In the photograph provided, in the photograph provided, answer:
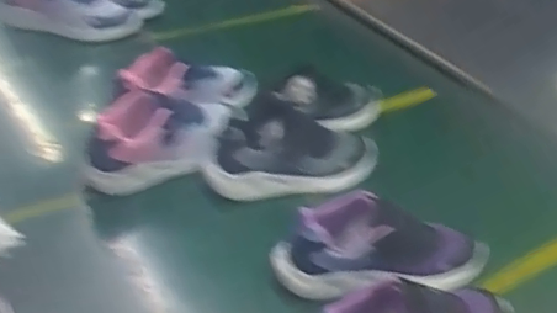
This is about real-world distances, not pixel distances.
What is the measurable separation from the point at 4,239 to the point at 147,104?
0.773ft

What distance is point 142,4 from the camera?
1.184 meters

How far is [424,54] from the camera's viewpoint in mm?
1297

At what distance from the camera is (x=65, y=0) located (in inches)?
43.80

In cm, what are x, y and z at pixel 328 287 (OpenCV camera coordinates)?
(5.2, 13.6, 71.1)

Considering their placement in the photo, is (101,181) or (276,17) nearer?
(101,181)

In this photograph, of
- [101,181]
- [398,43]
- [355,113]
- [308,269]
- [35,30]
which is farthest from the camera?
[398,43]

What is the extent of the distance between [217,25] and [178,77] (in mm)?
338

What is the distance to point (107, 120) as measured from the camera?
2.684 ft

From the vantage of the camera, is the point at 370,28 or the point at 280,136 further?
the point at 370,28

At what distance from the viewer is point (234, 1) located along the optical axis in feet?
4.771

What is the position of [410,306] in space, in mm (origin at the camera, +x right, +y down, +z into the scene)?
(121, 137, 623)

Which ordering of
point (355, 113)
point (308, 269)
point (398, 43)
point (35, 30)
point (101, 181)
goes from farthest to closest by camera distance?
point (398, 43) > point (35, 30) > point (355, 113) > point (101, 181) > point (308, 269)

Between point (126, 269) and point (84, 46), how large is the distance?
563mm

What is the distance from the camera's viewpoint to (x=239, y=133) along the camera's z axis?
32.70 inches

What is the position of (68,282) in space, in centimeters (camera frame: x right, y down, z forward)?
(-22.0, 13.2, 71.9)

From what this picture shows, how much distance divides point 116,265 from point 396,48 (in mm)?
780

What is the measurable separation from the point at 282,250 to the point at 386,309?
14.8 cm

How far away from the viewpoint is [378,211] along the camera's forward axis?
719 mm

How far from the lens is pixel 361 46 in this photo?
1299 mm

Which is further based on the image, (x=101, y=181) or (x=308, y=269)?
(x=101, y=181)

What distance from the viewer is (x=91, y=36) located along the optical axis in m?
1.163

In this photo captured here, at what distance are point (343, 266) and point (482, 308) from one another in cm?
14.7
